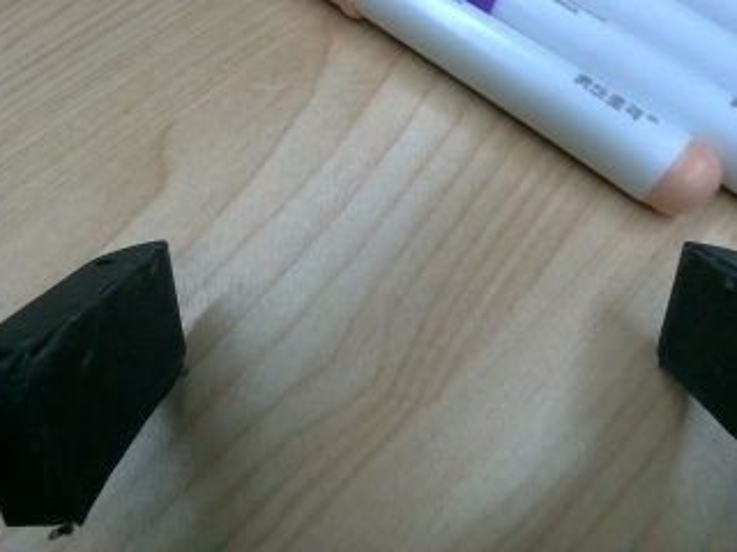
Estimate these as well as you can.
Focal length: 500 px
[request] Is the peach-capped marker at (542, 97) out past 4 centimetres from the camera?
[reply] Yes.
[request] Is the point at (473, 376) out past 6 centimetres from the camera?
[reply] Yes.
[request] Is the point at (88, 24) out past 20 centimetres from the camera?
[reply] No.
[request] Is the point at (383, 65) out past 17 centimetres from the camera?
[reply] No.
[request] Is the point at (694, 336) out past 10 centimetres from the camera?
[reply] No.
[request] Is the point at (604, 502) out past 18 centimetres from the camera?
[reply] No.
